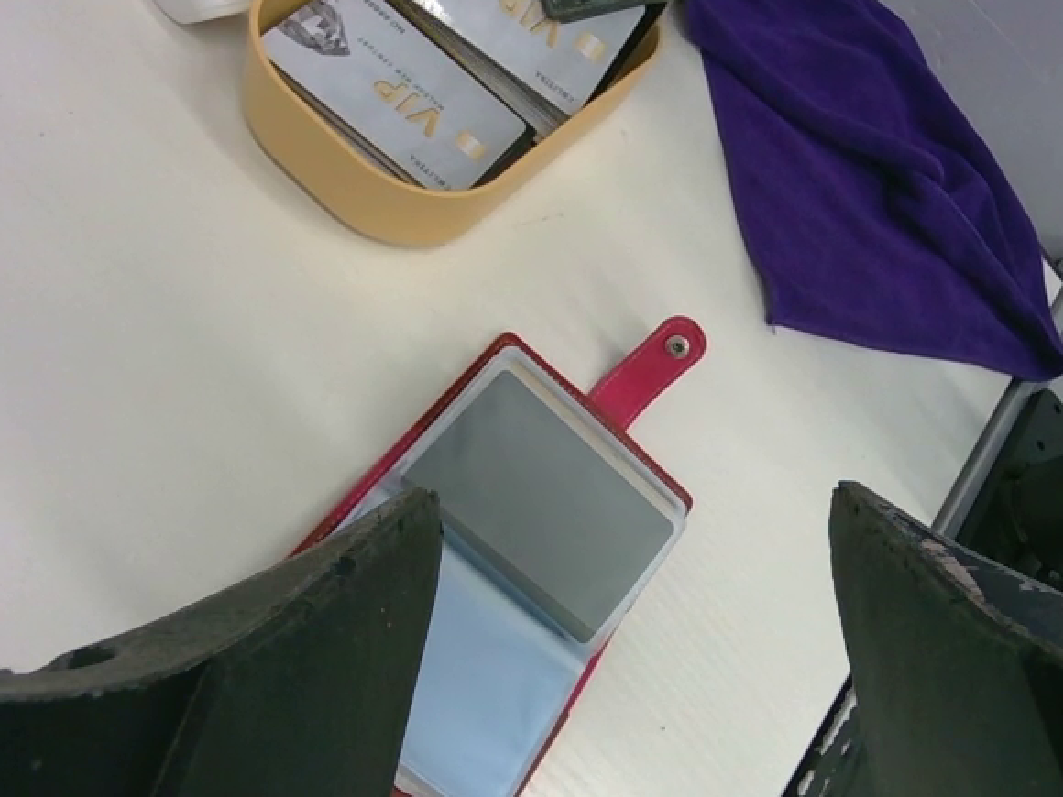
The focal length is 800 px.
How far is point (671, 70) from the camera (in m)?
0.430
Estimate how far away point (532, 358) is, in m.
0.311
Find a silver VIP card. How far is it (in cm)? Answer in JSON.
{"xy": [400, 98], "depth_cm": 29.2}
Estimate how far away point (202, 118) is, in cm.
28.1
